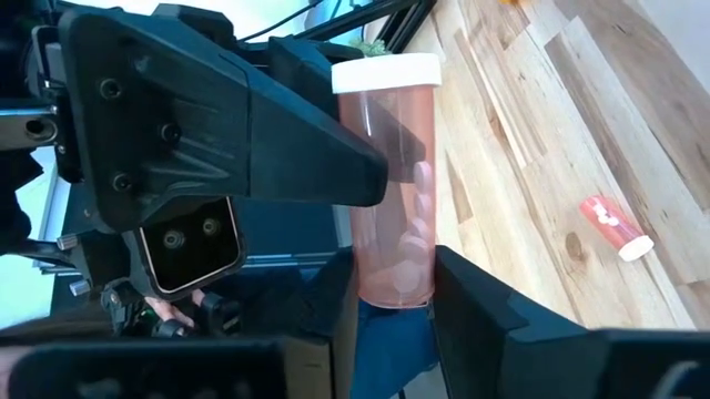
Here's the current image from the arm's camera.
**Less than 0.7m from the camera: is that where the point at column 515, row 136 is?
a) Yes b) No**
a

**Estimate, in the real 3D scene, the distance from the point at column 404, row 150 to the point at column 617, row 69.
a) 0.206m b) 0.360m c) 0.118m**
b

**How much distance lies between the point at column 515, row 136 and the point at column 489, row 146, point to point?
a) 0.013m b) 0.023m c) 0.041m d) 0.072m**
c

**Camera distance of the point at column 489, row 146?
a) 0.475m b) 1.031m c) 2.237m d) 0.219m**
a

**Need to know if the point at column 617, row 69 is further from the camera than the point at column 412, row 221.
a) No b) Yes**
b

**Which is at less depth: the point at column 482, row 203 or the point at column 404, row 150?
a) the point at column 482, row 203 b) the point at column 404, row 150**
b

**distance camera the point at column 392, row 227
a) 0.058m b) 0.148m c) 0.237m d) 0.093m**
d

